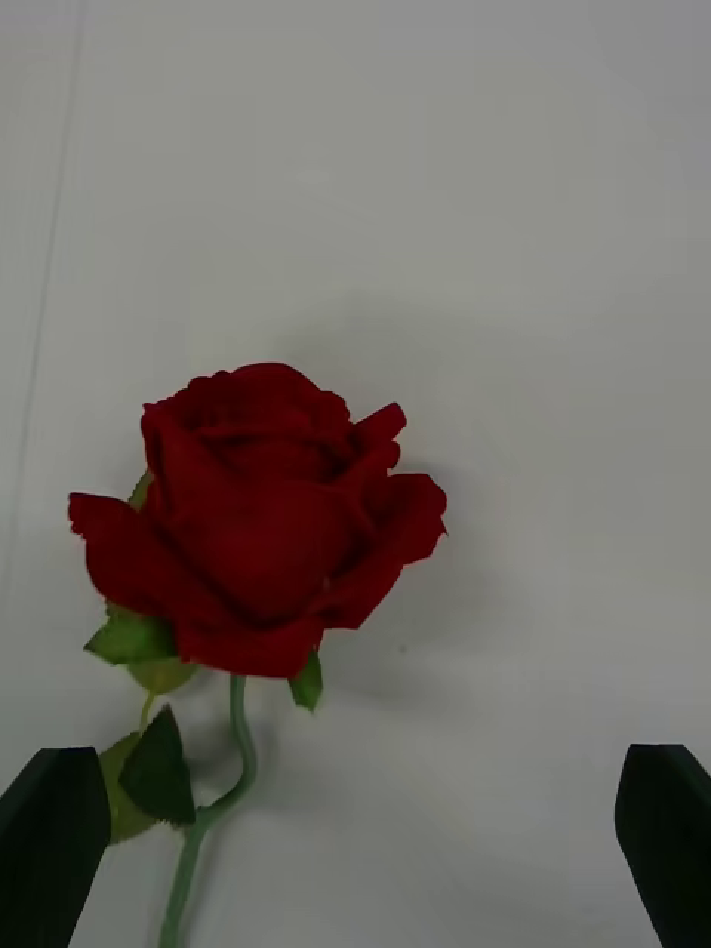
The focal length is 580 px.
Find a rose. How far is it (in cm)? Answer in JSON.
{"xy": [255, 519], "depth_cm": 12.1}
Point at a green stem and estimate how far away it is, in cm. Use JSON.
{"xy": [206, 818], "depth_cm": 19.1}
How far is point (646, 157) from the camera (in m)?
0.173
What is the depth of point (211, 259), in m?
0.195
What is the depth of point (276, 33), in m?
0.190
